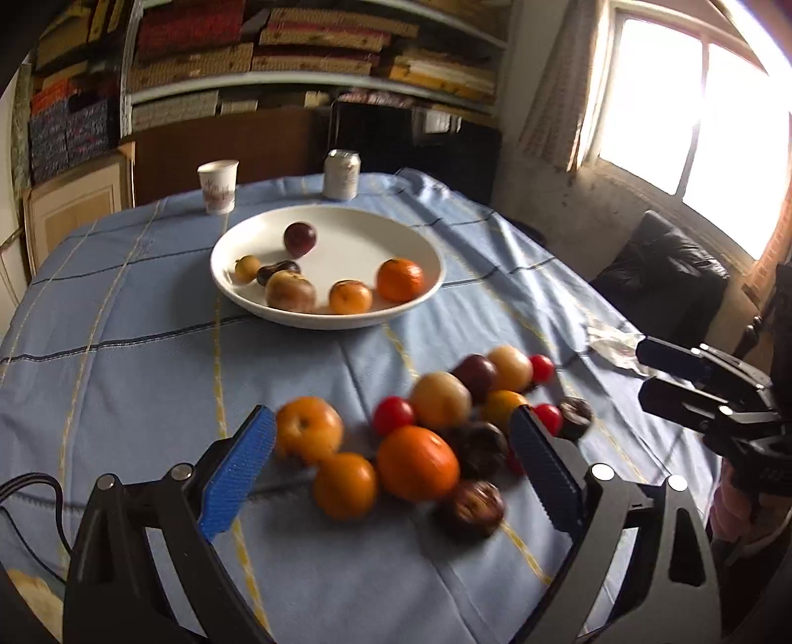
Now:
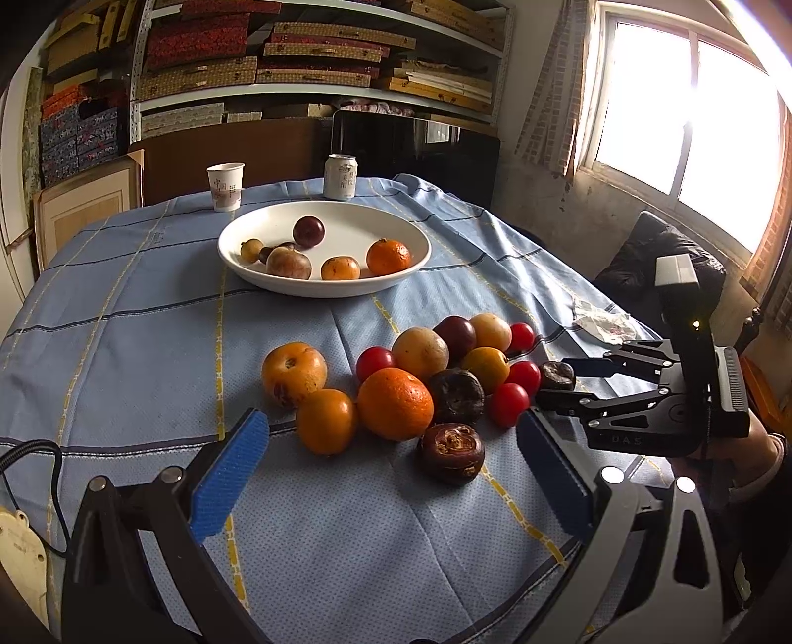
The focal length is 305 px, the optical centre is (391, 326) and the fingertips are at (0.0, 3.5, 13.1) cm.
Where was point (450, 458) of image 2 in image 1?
[473, 521]
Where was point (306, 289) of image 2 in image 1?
[311, 322]
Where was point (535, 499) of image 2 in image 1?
[551, 549]
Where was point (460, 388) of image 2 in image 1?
[482, 443]
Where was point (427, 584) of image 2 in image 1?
[450, 637]
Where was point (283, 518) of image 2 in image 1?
[308, 584]
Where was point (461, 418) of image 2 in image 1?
[482, 472]
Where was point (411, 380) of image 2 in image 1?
[434, 442]
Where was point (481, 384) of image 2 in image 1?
[504, 435]
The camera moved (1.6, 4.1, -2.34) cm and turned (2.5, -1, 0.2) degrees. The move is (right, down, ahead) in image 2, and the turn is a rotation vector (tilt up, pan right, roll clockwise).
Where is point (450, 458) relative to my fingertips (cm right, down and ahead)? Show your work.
In image 1: (473, 521)
Lens distortion: too large to triangulate
Depth by eye: about 15.9 cm
Right of the camera: about 3.4 cm
Down from the camera: about 7.5 cm
From the fingertips = (right, down, depth) - fingertips = (3.4, 7.5, 15.9) - (0.0, 3.5, 13.1) = (3.4, 4.0, 2.8) cm
Between the fingers? no
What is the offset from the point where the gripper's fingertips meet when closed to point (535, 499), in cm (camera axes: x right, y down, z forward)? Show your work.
In image 1: (551, 549)
Lens distortion: too large to triangulate
Depth by eye: about 15.4 cm
Right of the camera: about 9.1 cm
Down from the camera: about 10.9 cm
From the fingertips = (right, down, depth) - fingertips = (9.1, 10.9, 15.4) - (0.0, 3.5, 13.1) = (9.1, 7.4, 2.3) cm
Between the fingers? no
